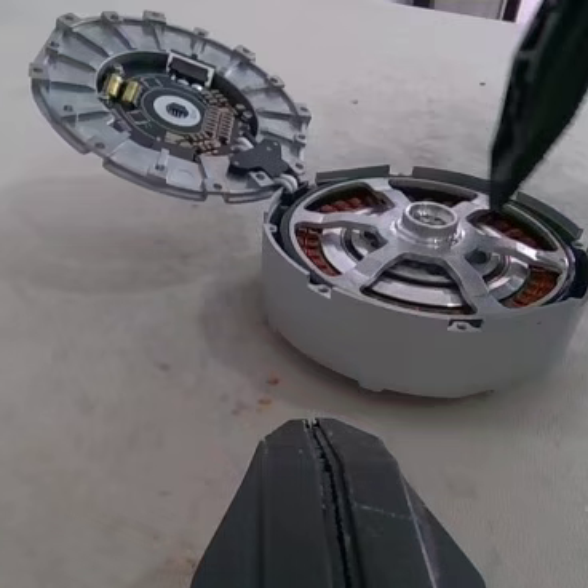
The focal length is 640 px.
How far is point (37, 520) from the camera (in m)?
0.127
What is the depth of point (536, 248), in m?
0.183
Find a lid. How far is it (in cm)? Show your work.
Position in the image: (179, 112)
Edges: (37, 57), (301, 155)
Size in pixels = √((301 - 37)² + (155 - 57)²) = 282 px
Actual size ≈ 8.5 cm
Distance = focal length × actual size / size in pixels = 640 × 8.5 / 282 = 19.3 cm
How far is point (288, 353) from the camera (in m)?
0.177
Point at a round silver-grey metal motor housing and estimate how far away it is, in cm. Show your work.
Position in the image: (421, 291)
Edges: (262, 262), (586, 302)
Size in pixels = √((586 - 262)² + (302 - 262)²) = 326 px
Actual size ≈ 8.4 cm
Distance = focal length × actual size / size in pixels = 640 × 8.4 / 326 = 16.5 cm
